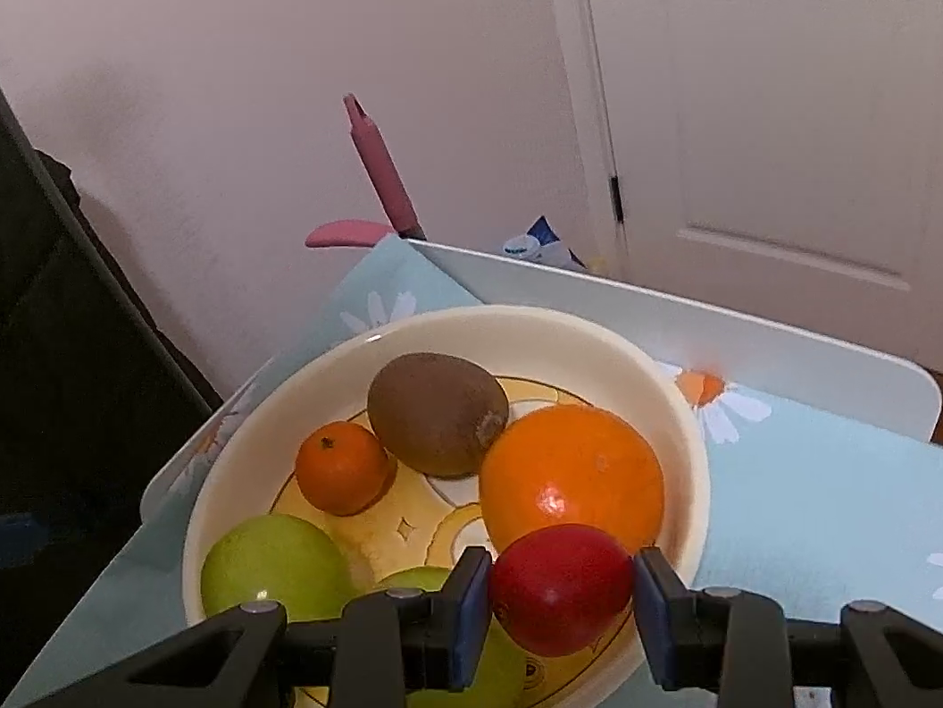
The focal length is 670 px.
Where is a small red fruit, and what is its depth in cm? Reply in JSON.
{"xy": [563, 589], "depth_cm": 12.7}
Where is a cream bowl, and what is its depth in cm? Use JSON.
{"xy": [683, 426], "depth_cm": 23.1}
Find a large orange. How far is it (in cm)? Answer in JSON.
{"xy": [571, 480], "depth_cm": 20.2}
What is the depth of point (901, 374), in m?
0.23
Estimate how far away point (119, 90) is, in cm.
52.4
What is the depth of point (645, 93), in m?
1.13
